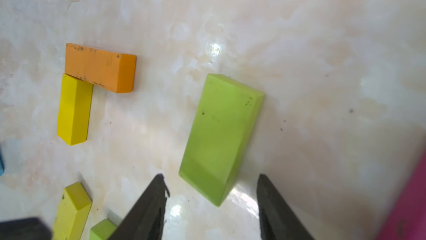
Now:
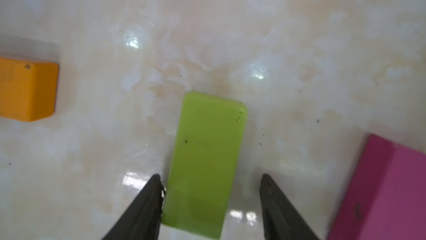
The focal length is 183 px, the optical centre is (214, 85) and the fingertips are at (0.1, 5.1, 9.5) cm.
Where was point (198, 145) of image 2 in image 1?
[212, 119]
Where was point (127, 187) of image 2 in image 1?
[171, 150]
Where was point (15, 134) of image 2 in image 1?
[113, 103]
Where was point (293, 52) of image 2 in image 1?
[318, 33]
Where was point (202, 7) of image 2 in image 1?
[230, 1]
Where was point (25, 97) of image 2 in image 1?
[116, 76]
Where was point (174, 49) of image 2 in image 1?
[206, 40]
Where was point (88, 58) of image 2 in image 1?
[152, 51]
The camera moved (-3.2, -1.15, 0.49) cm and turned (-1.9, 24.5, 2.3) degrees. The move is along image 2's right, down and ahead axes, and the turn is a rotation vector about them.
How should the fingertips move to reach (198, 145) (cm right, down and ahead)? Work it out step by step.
Same point in image 1: (212, 119)
Lens distortion: small
Without the rotation = (212, 119) rotated by (1.9, -24.5, -2.3) degrees = (130, 118)
Parallax in x = 130 − 198 = -68 px
Pixels from centre = 130 − 214 = -84 px
Depth = (focal length × move right − pixels from centre × move ahead) ÷ parallax = (183 × (-3.2) − (-84) × 0.49) ÷ (-68) = (-585.6 − (-41.16)) ÷ (-68) = -544.44 ÷ (-68) = 8.0 cm
Right of the camera = (x − centre x) × depth ÷ focal length = (198 − 214) × 8.0 ÷ 183 = -0.7 cm
Down from the camera = (y − centre y) × depth ÷ focal length = (145 − 85) × 8.0 ÷ 183 = 2.6 cm
Offset = (right, down, depth) − fingertips = (-0.7, 2.6, 8.0) − (0.1, 5.1, 9.5) = (-0.8, -2.5, -1.5) cm
Would the fingertips close on that exact spot? no
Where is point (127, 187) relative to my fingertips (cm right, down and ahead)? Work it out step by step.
Same point in image 1: (171, 150)
Lens distortion: small
Without the rotation = (171, 150) rotated by (1.9, -24.5, -2.3) degrees = (77, 161)
Parallax in x = 77 − 127 = -50 px
Pixels from centre = 77 − 214 = -137 px
Depth = (focal length × move right − pixels from centre × move ahead) ÷ parallax = (183 × (-3.2) − (-137) × 0.49) ÷ (-50) = (-585.6 − (-67.13)) ÷ (-50) = -518.47 ÷ (-50) = 10.4 cm
Right of the camera ≈ -4.9 cm
Down from the camera ≈ 5.4 cm
Offset = (right, down, depth) − fingertips = (-4.9, 5.4, 10.4) − (0.1, 5.1, 9.5) = (-5.0, 0.3, 0.9) cm
Would the fingertips close on that exact spot? no
